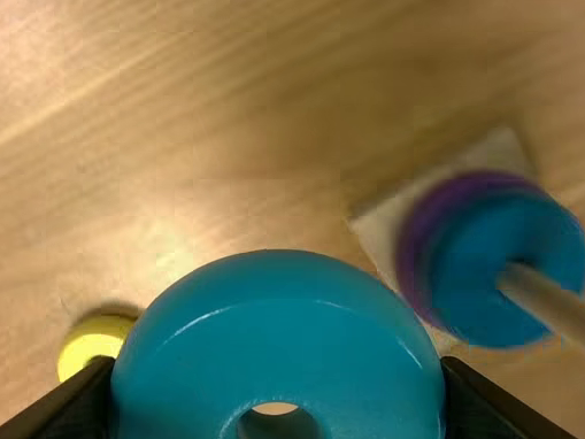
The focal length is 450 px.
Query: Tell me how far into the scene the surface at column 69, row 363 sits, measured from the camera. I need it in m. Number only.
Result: 0.21
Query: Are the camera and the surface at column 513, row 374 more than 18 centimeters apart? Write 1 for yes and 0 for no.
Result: 1
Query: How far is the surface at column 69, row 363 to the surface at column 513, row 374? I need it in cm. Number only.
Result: 24
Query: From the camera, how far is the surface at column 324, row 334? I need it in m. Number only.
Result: 0.07
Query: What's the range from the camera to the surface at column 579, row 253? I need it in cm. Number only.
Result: 18
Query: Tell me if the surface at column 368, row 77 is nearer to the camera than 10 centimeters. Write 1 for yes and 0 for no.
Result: 0
